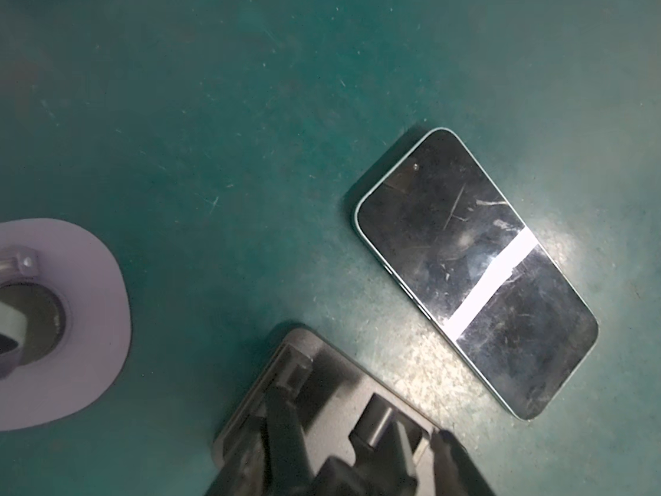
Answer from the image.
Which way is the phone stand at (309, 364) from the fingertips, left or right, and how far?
1.6 centimeters left
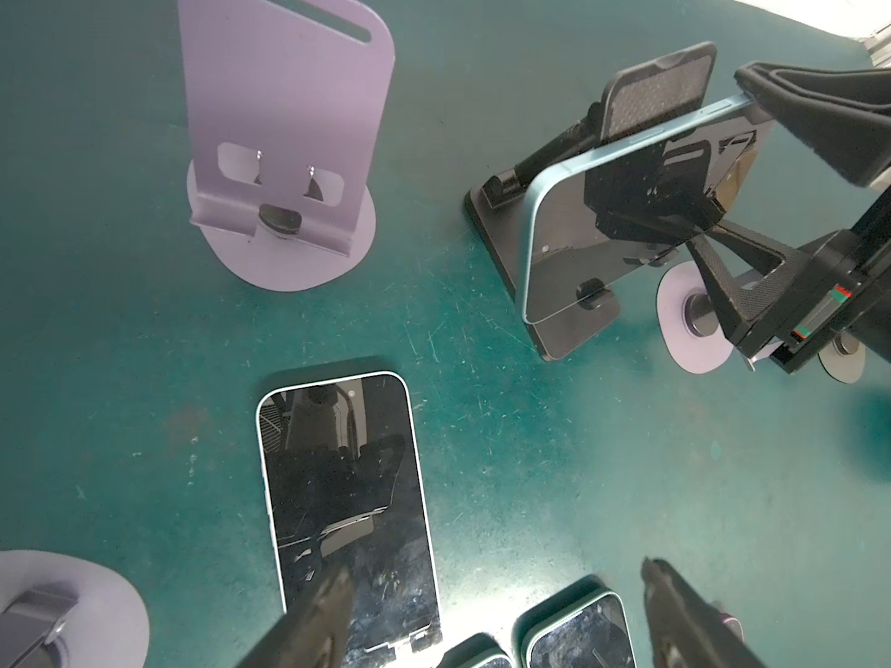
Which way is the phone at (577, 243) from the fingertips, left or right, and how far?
3.6 centimeters right
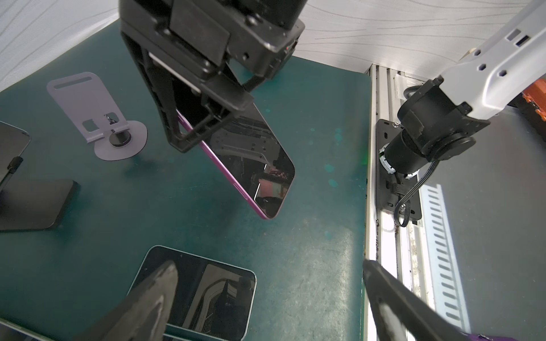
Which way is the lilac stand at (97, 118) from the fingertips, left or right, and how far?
24.8 centimeters left
